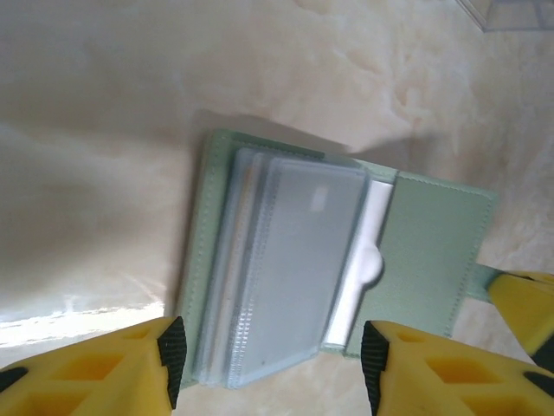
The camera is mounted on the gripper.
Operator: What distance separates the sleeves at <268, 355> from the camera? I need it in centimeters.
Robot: 14.8
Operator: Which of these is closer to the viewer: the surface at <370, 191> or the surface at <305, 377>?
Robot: surface at <370, 191>
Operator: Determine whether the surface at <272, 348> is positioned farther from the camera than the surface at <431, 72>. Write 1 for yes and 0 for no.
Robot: 0
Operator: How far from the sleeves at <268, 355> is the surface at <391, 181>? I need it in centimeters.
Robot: 9.8
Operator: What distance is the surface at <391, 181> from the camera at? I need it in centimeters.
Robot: 16.4
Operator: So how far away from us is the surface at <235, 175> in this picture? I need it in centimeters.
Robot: 12.5
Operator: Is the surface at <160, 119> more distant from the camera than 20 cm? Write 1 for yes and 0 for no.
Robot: 0
